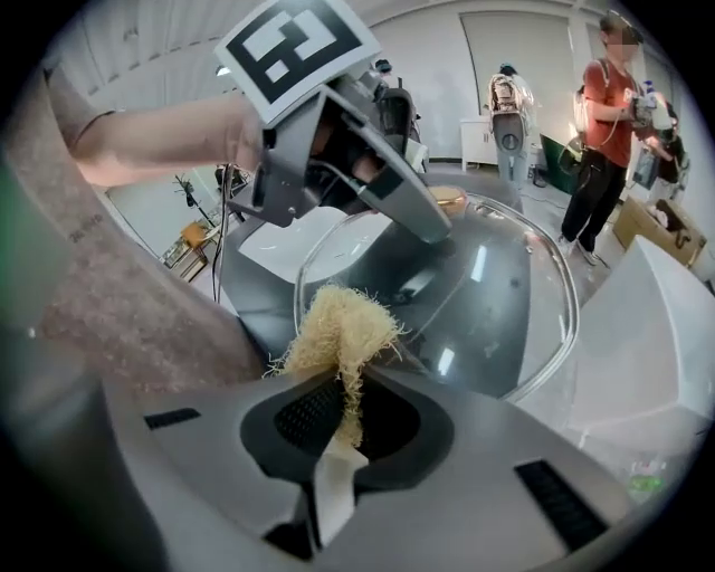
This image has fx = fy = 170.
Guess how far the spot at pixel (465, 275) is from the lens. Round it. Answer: 16 cm
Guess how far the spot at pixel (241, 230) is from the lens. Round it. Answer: 52 cm
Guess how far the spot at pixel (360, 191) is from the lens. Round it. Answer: 10 cm
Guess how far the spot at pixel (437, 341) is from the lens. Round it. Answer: 13 cm
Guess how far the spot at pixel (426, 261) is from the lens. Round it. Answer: 18 cm
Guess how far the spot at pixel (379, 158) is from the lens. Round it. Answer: 9 cm
